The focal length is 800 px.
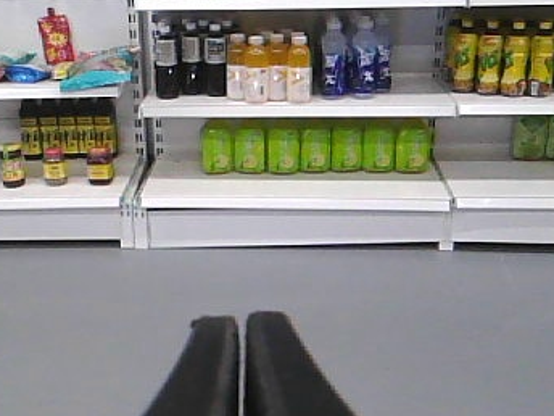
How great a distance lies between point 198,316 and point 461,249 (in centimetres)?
82.3

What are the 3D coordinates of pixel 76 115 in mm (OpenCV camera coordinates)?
(-633, -292, 2473)

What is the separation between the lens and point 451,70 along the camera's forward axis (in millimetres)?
2378

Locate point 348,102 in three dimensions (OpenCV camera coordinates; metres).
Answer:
(0.202, -0.300, 2.269)

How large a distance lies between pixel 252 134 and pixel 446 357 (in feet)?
2.953

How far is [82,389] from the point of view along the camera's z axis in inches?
67.85

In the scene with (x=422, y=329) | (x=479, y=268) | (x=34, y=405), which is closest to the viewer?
(x=34, y=405)

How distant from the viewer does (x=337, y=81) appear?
89.68 inches

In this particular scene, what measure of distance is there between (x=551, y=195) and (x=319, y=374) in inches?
91.62

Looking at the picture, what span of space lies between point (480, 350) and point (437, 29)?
1064 millimetres

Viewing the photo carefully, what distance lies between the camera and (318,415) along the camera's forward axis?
0.293ft

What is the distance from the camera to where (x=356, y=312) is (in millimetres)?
2024

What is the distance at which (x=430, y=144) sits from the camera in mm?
2429

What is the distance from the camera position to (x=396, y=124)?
7.886 feet

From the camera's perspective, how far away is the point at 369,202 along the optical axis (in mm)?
2277

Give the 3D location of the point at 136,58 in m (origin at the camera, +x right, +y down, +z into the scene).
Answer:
(-0.443, -0.467, 2.461)

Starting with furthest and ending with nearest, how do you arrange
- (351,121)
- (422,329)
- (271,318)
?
(351,121)
(422,329)
(271,318)

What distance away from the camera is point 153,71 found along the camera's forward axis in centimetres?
230.7

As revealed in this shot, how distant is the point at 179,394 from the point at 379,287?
6.818 ft

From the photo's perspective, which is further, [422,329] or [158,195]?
[158,195]

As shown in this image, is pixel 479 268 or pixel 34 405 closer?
pixel 34 405

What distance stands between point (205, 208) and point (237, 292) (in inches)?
11.80

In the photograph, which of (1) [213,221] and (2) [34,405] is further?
(1) [213,221]
